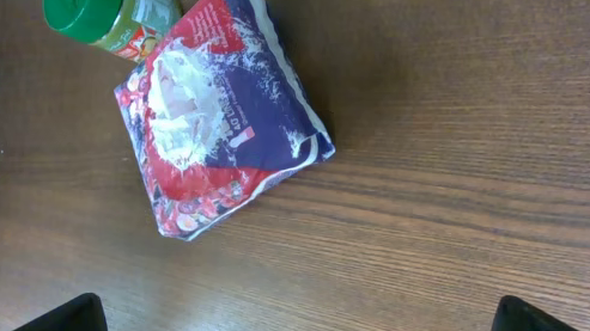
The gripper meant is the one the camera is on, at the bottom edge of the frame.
What depth does the camera see the green-lidded jar at, in inches? Number only. Answer: 10.8
In the wrist camera's image, what's the vertical gap between the green-lidded jar and the gripper's pointing direction, in inches? Answer: 2.6 up
How far to the side of the end effector does the green-lidded jar lie, in inches? Answer: 5.3 left
